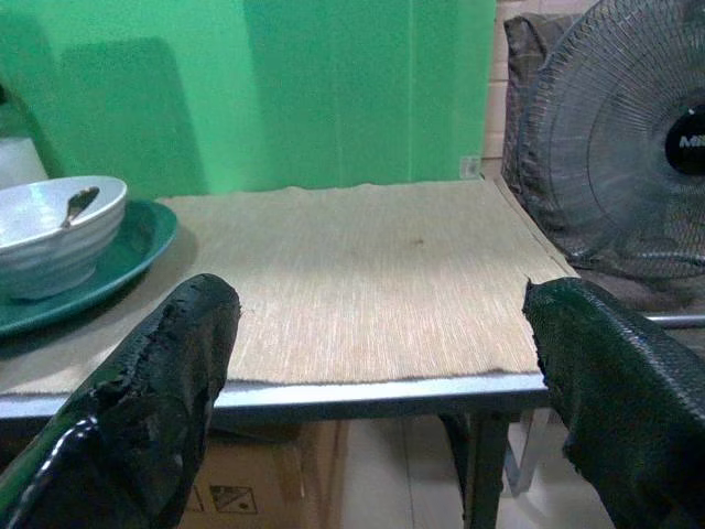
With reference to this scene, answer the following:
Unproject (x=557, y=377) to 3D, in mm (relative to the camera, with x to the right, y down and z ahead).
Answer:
(40, 23, 88)

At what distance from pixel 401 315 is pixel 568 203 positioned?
1.706 ft

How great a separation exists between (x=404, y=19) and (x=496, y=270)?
0.921ft

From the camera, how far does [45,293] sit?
34.4 cm

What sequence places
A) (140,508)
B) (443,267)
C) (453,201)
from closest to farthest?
(140,508) → (443,267) → (453,201)

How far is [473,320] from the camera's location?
1.033 ft

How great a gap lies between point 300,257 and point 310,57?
0.226 meters

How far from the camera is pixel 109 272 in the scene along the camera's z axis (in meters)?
0.372

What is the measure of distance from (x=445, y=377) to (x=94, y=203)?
348mm

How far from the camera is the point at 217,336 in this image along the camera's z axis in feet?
0.285

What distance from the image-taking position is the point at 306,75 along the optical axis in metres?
0.489

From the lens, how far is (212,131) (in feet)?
1.709

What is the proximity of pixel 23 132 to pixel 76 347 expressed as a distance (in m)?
0.358

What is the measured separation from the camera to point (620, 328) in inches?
2.84

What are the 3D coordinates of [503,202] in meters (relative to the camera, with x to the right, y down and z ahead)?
(0.165, -0.062, 0.489)

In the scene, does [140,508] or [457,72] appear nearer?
[140,508]

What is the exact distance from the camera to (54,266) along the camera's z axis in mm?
325

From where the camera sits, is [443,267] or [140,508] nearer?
[140,508]

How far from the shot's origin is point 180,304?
7.9 cm

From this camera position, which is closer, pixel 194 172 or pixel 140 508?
pixel 140 508

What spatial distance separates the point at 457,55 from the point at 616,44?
28.5 cm

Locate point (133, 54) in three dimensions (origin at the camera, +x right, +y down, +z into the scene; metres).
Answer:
(-0.238, -0.222, 0.483)

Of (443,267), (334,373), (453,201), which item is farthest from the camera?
(453,201)
